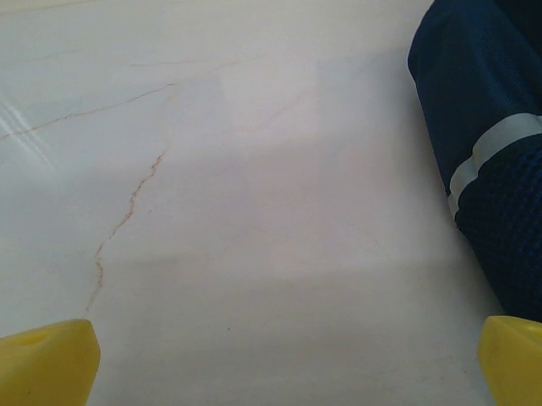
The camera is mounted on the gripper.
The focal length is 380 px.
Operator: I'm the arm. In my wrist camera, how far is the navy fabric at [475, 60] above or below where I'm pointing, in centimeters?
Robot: Around 5.3 cm up, I think.
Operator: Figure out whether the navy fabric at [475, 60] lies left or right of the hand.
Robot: Right, that's it.
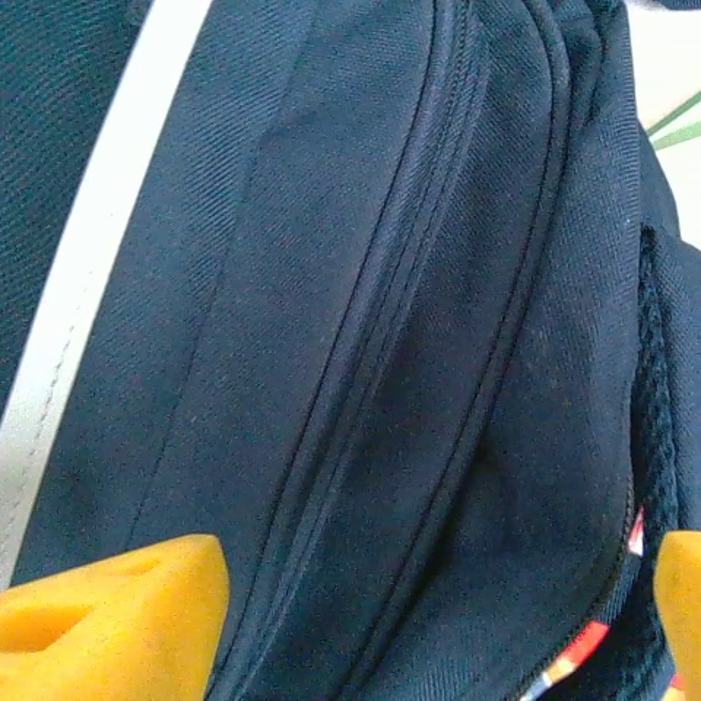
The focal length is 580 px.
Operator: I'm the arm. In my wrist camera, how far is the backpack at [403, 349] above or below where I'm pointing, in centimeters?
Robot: Around 1.5 cm up, I think.
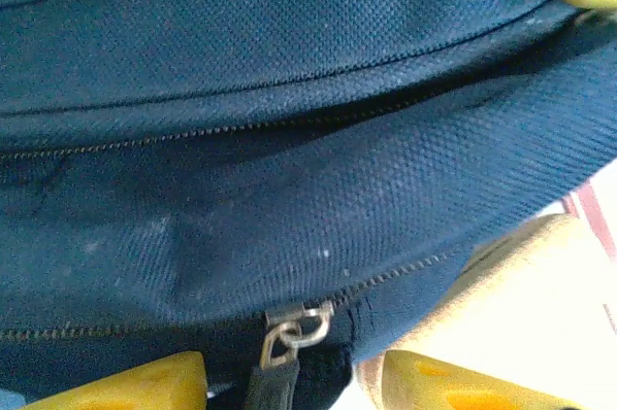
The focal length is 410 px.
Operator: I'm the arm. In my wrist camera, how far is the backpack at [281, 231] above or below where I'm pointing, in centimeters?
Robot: Around 4.0 cm up, I think.
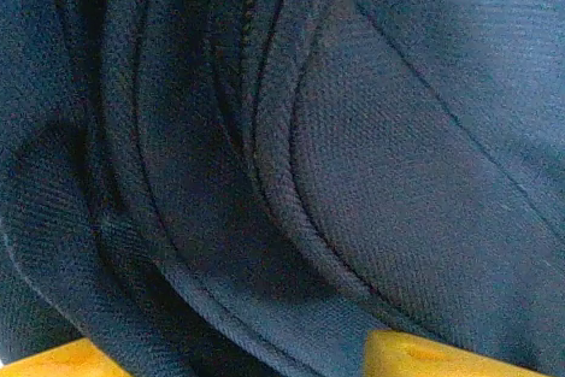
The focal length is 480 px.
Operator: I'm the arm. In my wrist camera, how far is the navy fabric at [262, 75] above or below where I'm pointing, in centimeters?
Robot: Around 5.5 cm up, I think.
